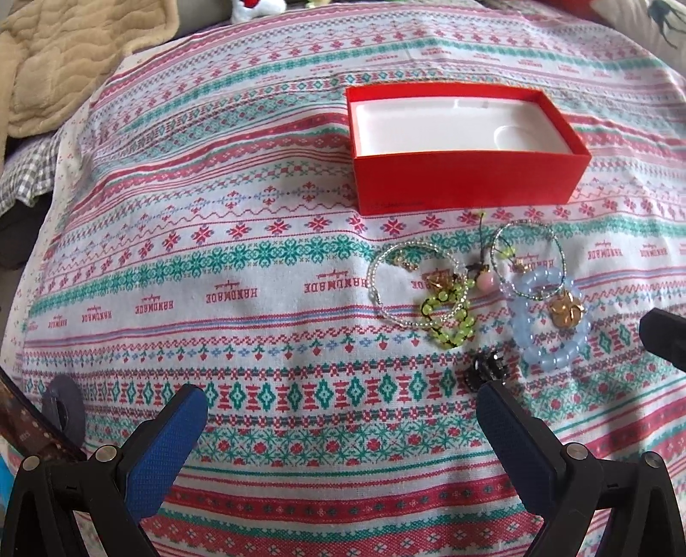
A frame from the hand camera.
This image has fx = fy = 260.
Looking through the camera, point (262, 58) is about 37.6 centimeters away.
Measured in 3D, the distance from point (237, 190) to point (262, 58) is 30.2 centimeters.
The range from the camera to point (449, 89) is 24.9 centimeters.
The camera sees point (90, 277) at a depth of 24.0 centimeters.
In this image, the depth of point (237, 190) is roughly 24.8 centimeters.
The camera sees point (447, 488) at a depth of 13.9 centimeters.
By my estimate, point (547, 124) is 22.4 centimeters from the camera.
Point (547, 124) and point (590, 412) sit about 25.6 centimeters from each other.
